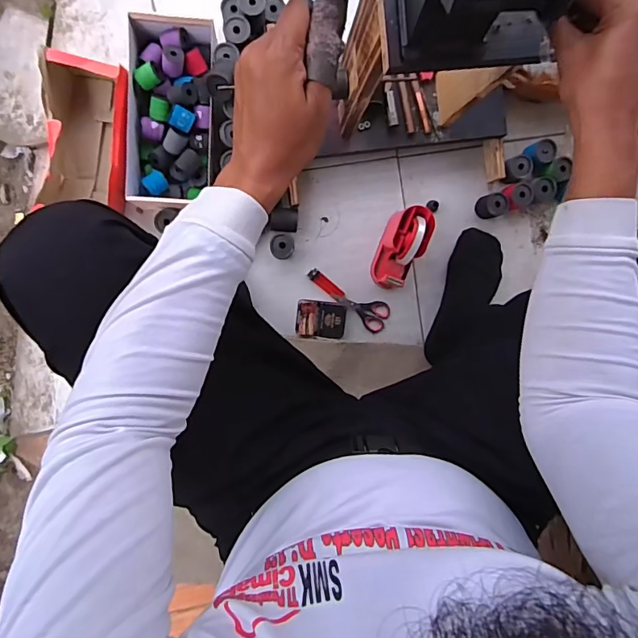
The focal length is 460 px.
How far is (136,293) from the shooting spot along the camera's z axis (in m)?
0.367

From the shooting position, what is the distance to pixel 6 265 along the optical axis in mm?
390

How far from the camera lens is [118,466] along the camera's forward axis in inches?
12.51

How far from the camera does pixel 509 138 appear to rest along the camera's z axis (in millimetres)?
873

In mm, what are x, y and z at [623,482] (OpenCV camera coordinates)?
(221, 118, 331)

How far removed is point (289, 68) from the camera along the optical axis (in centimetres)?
34.9

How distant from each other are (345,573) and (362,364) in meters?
0.579

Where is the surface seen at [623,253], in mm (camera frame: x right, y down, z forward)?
(273, -59, 408)

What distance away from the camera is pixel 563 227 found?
1.395 feet

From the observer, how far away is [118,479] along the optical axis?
0.310 m

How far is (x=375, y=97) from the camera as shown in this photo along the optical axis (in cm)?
77.4

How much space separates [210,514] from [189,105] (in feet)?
2.059

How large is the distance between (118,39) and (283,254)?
1.536 feet

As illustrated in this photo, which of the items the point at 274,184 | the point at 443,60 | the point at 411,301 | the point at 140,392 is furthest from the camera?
the point at 411,301

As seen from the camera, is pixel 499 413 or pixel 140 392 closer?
pixel 140 392

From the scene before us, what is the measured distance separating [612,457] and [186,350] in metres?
0.345

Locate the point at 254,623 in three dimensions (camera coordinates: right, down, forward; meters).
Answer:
(-0.036, 0.173, 0.258)

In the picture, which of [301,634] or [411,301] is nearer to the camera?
[301,634]

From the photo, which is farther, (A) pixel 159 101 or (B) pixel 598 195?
(A) pixel 159 101

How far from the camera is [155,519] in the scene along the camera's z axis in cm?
30.1

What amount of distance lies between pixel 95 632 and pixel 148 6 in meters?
0.923

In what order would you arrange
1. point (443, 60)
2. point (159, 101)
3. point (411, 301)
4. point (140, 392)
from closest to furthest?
point (140, 392) → point (443, 60) → point (159, 101) → point (411, 301)

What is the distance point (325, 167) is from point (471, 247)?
0.317 metres
